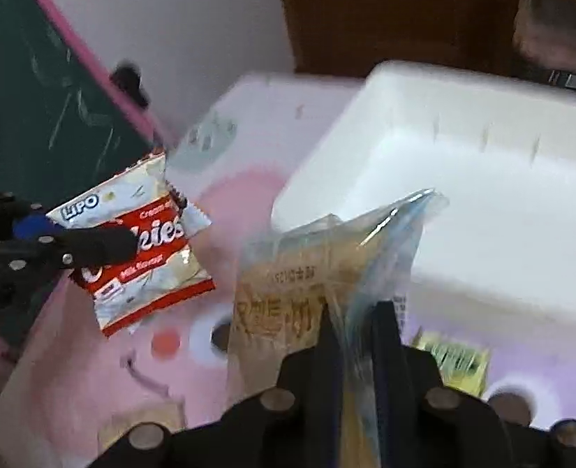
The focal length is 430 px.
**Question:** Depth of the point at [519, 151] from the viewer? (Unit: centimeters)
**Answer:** 41.5

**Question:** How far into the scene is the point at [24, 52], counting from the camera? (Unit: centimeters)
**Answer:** 60.1

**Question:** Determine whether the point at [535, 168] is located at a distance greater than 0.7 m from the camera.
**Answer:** nope

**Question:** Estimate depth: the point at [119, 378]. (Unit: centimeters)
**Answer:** 38.2

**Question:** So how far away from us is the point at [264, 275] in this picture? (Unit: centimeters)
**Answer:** 18.1

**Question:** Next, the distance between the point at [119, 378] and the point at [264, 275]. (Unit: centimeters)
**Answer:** 28.6

